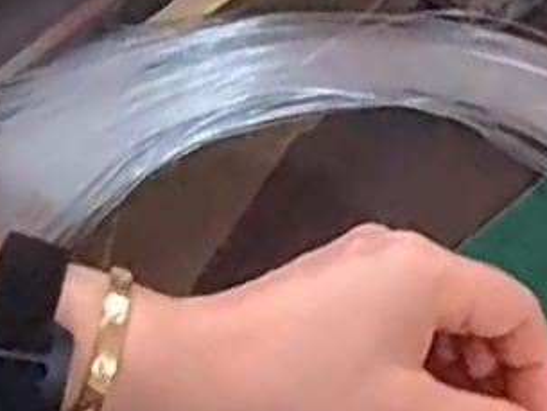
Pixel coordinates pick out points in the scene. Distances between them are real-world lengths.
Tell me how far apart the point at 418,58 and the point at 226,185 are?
0.095 metres

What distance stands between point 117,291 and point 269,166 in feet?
0.474

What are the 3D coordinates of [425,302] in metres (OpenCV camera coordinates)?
(0.045, 0.028, 0.331)

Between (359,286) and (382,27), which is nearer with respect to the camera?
(359,286)

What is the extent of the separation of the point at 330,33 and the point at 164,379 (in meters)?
0.194

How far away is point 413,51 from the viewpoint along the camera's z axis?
460 millimetres

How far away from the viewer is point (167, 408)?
0.322 meters

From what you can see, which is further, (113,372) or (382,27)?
(382,27)

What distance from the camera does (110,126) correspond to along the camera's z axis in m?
0.452

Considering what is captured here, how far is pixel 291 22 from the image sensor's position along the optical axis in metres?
0.462

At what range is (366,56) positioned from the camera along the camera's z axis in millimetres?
460

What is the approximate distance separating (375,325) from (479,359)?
0.184 feet

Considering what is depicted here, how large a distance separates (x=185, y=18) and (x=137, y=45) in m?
0.030

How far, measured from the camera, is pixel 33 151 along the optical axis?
0.445 metres

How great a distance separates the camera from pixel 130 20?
0.476 m

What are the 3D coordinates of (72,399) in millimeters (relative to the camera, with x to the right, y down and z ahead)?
(-58, 55, 317)

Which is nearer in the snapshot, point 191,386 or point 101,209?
point 191,386

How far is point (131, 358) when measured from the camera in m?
0.317

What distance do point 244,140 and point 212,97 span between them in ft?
0.073

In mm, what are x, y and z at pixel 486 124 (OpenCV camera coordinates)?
(87, -33, 459)

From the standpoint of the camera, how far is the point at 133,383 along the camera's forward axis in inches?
12.50
